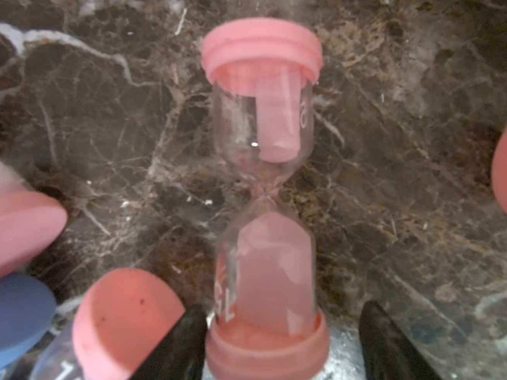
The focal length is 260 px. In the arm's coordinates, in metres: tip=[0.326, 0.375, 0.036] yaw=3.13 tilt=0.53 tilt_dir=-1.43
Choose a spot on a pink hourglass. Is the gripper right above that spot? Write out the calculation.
Pink hourglass: at (260, 369)
Where the gripper would land: (285, 317)
Error right in the picture ≈ -0.006 m
Error up in the picture ≈ -0.005 m
Picture right, in the arm's axes = (cos(yaw), sin(yaw)) = (cos(3.13), sin(3.13)) = (-1.000, 0.012)
Picture up, in the arm's axes = (-sin(yaw), cos(yaw)) = (-0.012, -1.000)
Move = error right × picture right + error up × picture up = -0.006 × (-1.000, 0.012) + (-0.005) × (-0.012, -1.000) = (0.006, 0.005) m
Target = tip + move = (0.326, 0.375) + (0.006, 0.005) = (0.332, 0.380) m
Length of the move = √(0.006² + 0.005²) = 0.008 m
Lined up (within 0.02 m)? 0.008 < 0.02, so yes
